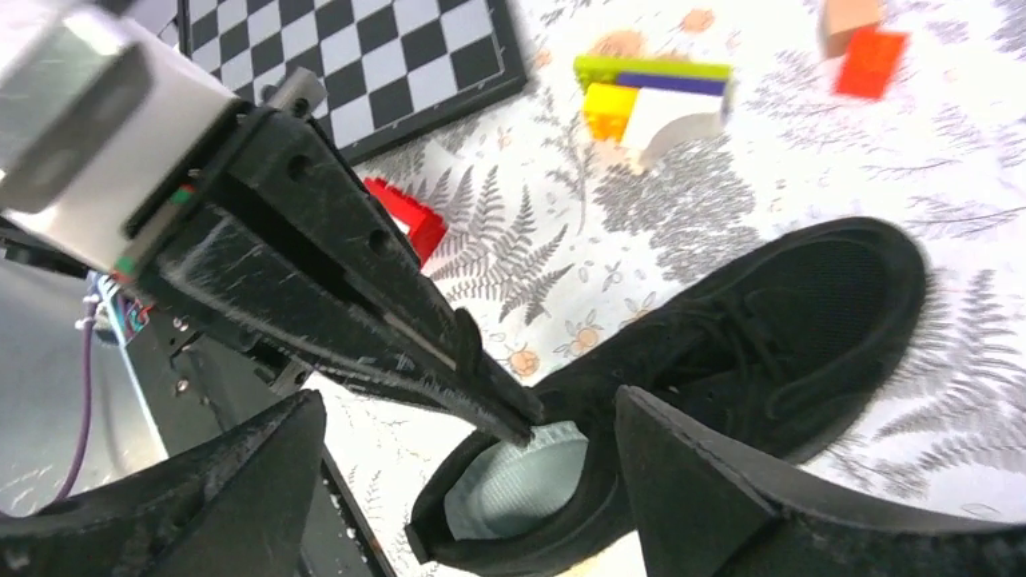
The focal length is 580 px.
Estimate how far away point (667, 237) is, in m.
0.36
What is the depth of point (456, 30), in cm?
42.7
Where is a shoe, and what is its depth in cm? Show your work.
Location: (771, 350)
Endpoints: (441, 563), (924, 264)
Size in pixels = sqrt((924 - 441)^2 + (563 - 264)^2) = 568 px
Physical size ≈ 25.3 cm
Depth = focal length * physical size / size in pixels = 580 * 25.3 / 568 = 25.8 cm
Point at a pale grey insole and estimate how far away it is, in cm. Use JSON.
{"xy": [515, 486], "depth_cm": 31.2}
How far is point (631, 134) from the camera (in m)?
0.34
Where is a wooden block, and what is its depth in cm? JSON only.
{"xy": [676, 116], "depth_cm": 33.6}
